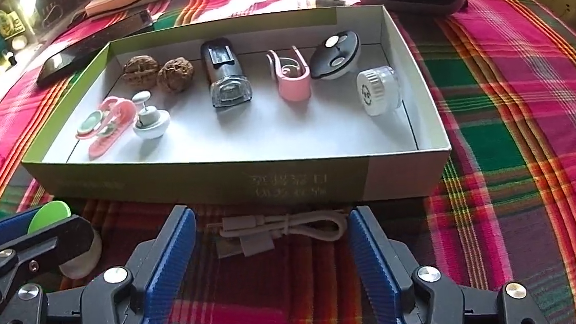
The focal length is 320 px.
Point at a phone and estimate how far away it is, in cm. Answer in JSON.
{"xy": [78, 55], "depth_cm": 31.3}
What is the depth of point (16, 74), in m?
0.374
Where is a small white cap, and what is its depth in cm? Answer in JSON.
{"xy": [378, 86], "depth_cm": 16.7}
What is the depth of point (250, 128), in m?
0.195
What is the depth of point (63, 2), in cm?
51.9
